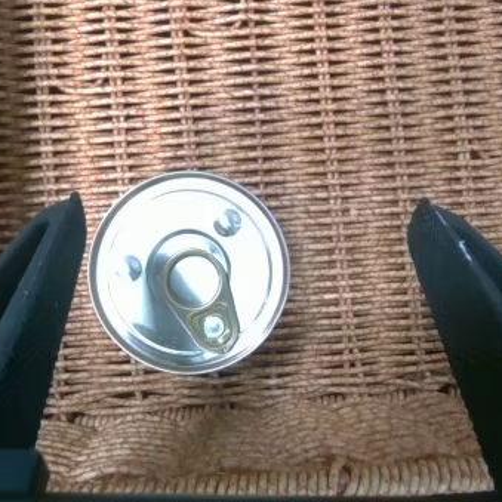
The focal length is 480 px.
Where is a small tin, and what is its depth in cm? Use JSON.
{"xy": [188, 256], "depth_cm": 15.4}
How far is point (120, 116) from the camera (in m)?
0.198
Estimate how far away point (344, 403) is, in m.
0.189
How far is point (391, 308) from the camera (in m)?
0.198
